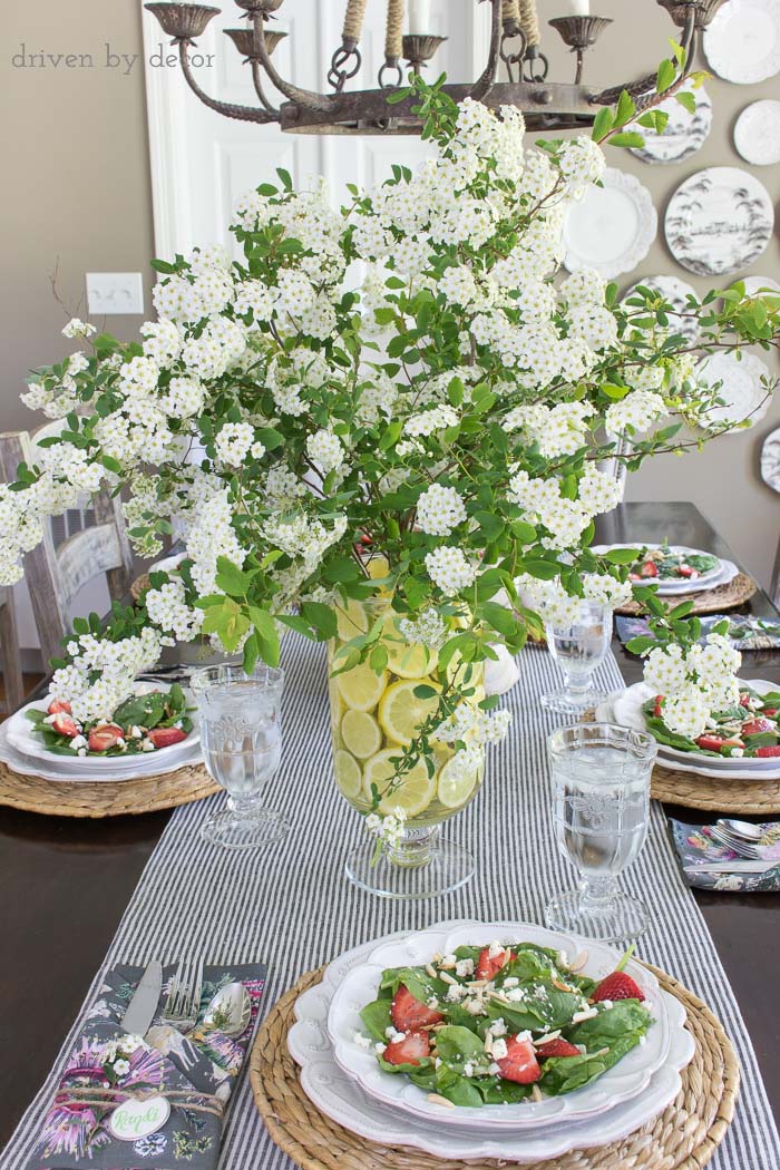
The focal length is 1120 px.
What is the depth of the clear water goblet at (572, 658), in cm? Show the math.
Edge pixels: (582, 600), (576, 715)
True size ≈ 15.0 cm
Size in pixels = √((582 − 576)² + (715 − 600)²) = 115 px
Depth = focal length × true size ÷ size in pixels = 1120 × 15.0 ÷ 115 = 146.1 cm
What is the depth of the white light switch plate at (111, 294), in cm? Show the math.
Edge pixels: (86, 294), (144, 294)
True size ≈ 18.0 cm
Size in pixels = 144 − 86 = 58 px
Depth = focal length × true size ÷ size in pixels = 1120 × 18.0 ÷ 58 = 347.6 cm
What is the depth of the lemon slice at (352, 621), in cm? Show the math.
Edge pixels: (348, 600), (348, 642)
True size ≈ 3.8 cm
Size in pixels = 642 − 600 = 42 px
Depth = focal length × true size ÷ size in pixels = 1120 × 3.8 ÷ 42 = 101.3 cm
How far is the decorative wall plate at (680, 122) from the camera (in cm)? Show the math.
Edge pixels: (702, 86), (647, 163)
True size ≈ 28.5 cm
Size in pixels = √((702 − 647)² + (163 − 86)²) = 95 px
Depth = focal length × true size ÷ size in pixels = 1120 × 28.5 ÷ 95 = 336.0 cm
